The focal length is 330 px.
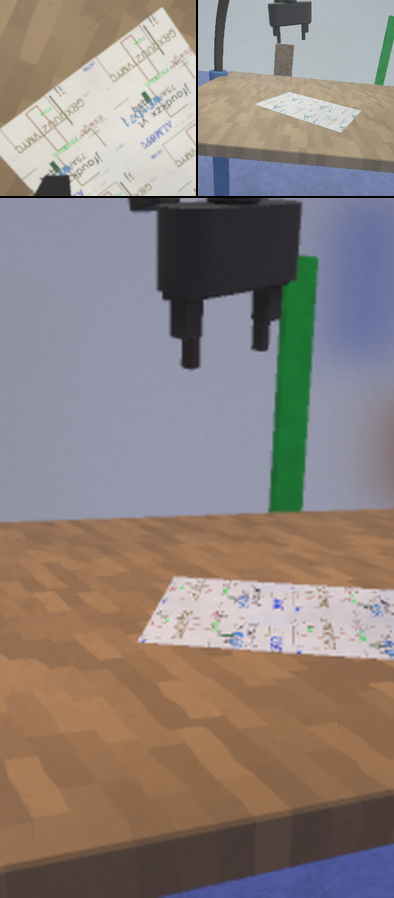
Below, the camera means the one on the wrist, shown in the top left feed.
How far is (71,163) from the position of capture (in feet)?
1.086

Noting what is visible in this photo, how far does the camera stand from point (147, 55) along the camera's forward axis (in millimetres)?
317

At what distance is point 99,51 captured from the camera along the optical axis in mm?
315

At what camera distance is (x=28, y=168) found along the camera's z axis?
0.330 m
